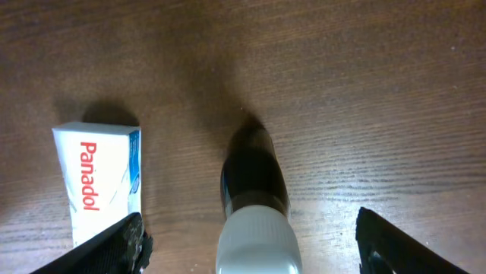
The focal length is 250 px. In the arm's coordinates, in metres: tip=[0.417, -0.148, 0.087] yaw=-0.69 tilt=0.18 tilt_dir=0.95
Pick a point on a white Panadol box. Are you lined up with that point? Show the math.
White Panadol box: pixel (99, 147)
Where the gripper would land: (240, 226)
Offset right in the picture ≈ -0.092 m
Offset up in the picture ≈ 0.011 m
Picture right, in the arm's axes = (cos(yaw), sin(yaw)) = (cos(-0.69), sin(-0.69)) = (0.771, -0.637)
Picture up, in the arm's axes = (-sin(yaw), cos(yaw)) = (0.637, 0.771)
Move = offset right × picture right + offset up × picture up = -0.092 × (0.771, -0.637) + 0.011 × (0.637, 0.771) = (-0.064, 0.067) m
Target = tip + move = (0.417, -0.148) + (-0.064, 0.067) = (0.353, -0.081) m
Distance to move = √((-0.064)² + 0.067²) = 0.093 m
Lined up (within 0.02 m)? 0.093 ≥ 0.02, so no
